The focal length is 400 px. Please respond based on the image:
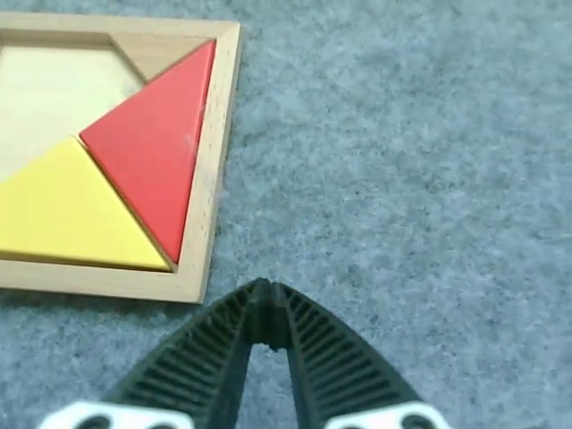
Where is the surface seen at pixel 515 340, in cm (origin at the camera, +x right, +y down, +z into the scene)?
(7.6, 4.4, 14.1)

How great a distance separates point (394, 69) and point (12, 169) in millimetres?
163

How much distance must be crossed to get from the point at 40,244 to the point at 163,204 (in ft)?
0.150

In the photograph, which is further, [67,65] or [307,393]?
[67,65]

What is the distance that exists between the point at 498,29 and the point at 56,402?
0.754 ft

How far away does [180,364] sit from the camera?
89 mm

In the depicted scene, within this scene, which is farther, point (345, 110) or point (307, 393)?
point (345, 110)

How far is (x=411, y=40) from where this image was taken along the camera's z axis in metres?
0.178

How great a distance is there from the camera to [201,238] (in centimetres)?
14.7

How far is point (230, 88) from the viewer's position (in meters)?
0.164

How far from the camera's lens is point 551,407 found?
5.29 inches

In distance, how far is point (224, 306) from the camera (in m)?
0.110

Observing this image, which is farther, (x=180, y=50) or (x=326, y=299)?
(x=180, y=50)

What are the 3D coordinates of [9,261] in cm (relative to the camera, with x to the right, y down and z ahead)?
(-10.4, 1.7, 14.6)

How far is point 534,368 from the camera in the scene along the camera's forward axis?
0.454 feet

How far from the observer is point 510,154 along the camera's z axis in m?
0.161

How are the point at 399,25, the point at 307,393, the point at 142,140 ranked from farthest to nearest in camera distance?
the point at 399,25, the point at 142,140, the point at 307,393

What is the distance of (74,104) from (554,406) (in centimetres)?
21.4

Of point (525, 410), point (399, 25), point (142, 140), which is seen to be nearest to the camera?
point (525, 410)

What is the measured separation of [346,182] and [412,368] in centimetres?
7.2

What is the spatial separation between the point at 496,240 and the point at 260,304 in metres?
0.095

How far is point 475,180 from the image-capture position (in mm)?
158

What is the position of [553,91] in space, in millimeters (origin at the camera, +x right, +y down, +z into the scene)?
(108, -52, 169)
